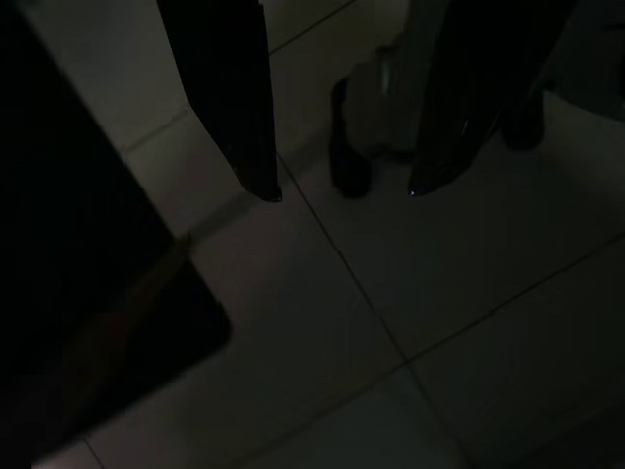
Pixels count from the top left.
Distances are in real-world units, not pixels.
Query: How much distance lies between the point at 183,375 and the point at 325,290, point to point?
Result: Estimated: 319 millimetres.
Query: Tell me if the point at 248,226 is beyond 1200 millimetres from the camera.
Result: no
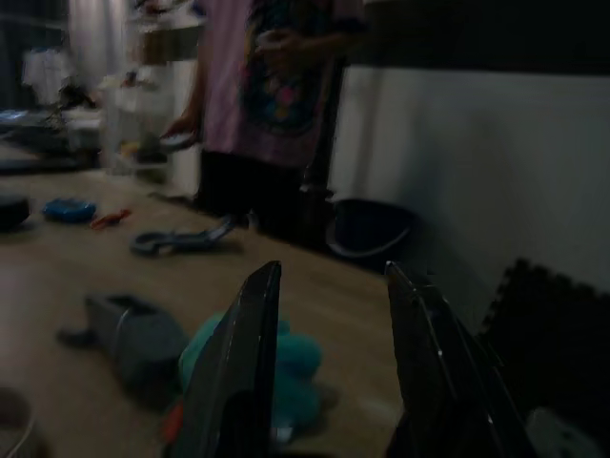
Query: How much distance lies between the fob at 133,329 and the point at 215,151, point to point?
Result: Estimated: 925 millimetres.
Query: Tell me if the fob at 133,329 is beyond 700 millimetres from the camera.
Result: no
